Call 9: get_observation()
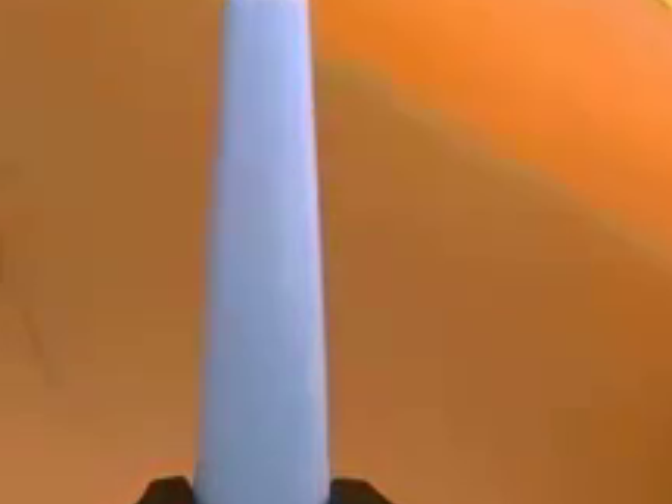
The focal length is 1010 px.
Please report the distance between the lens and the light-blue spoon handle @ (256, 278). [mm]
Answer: 101 mm.
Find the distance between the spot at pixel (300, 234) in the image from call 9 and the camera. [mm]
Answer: 103 mm.
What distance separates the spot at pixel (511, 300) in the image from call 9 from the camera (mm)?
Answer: 200 mm.
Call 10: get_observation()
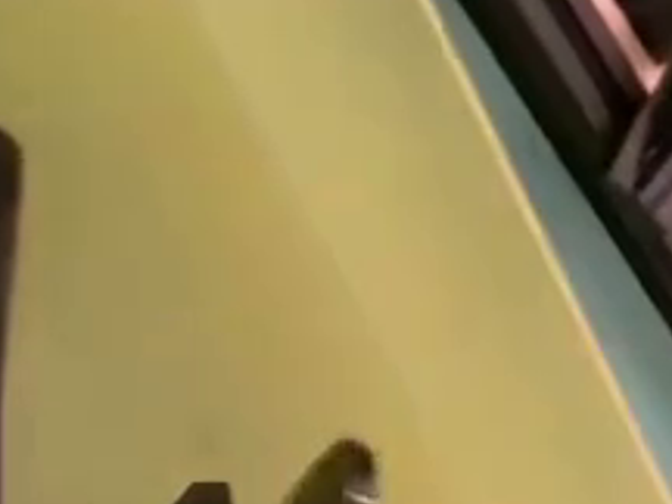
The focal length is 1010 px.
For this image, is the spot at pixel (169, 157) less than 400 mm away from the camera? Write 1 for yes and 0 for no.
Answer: 1
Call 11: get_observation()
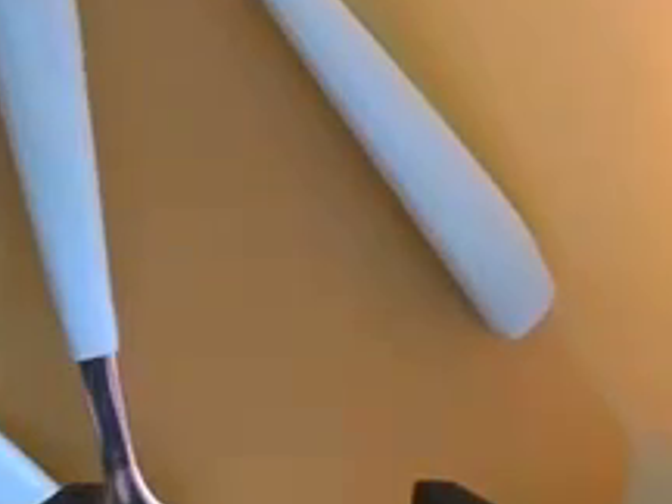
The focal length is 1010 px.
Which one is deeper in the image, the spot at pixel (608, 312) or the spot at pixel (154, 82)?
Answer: The spot at pixel (608, 312).
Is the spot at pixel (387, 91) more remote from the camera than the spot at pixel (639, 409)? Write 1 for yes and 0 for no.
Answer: 0
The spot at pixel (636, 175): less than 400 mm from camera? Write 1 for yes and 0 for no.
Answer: 1
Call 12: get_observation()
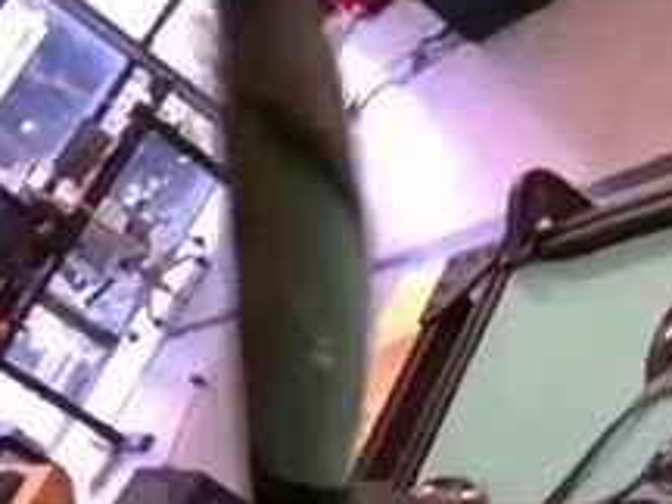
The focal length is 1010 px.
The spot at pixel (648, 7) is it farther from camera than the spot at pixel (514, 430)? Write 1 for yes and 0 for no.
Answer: 1
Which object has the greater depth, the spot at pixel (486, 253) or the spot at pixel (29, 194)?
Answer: The spot at pixel (29, 194).
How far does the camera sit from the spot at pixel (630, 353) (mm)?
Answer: 554 mm.
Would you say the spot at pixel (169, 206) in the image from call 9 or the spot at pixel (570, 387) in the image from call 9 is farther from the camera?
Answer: The spot at pixel (570, 387) in the image from call 9.
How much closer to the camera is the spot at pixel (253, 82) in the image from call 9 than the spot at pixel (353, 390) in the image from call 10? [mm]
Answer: 139 mm.
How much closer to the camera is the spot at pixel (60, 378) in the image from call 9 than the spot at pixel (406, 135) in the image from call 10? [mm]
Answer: 31 mm.
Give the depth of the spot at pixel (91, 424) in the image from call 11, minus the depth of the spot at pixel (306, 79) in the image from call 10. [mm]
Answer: -50 mm.
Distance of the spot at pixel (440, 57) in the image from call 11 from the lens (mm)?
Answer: 174 mm.
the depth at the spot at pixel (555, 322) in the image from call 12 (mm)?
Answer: 631 mm.
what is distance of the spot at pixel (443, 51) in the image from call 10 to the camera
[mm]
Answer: 185 mm.
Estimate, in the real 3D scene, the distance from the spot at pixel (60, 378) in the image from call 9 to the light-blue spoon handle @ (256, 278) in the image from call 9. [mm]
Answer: 84 mm.
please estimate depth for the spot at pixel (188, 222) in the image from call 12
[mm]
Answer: 4284 mm.
